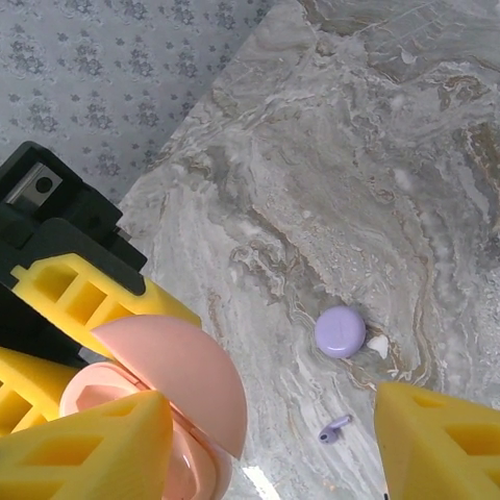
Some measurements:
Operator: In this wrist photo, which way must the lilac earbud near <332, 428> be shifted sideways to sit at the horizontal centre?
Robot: Left.
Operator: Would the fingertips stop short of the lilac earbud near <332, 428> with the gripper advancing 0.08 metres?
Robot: Yes.
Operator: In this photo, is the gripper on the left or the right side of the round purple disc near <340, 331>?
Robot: Left.
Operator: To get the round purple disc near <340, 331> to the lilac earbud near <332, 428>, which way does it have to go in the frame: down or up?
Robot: Down.
